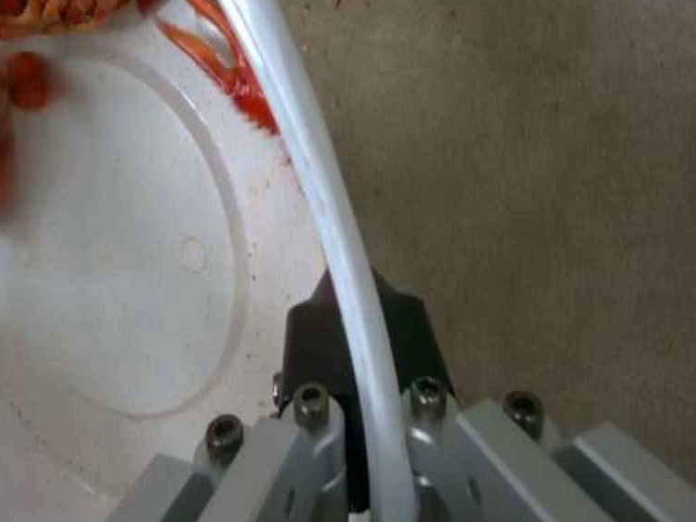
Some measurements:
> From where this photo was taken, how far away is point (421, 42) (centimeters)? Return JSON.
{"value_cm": 67.9}
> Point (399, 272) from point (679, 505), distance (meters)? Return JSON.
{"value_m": 0.703}
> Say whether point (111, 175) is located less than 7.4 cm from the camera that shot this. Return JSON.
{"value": false}
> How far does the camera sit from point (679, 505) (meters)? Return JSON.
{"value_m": 0.071}
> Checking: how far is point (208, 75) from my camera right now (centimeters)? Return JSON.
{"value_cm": 14.5}
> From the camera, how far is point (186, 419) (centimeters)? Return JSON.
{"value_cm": 18.8}
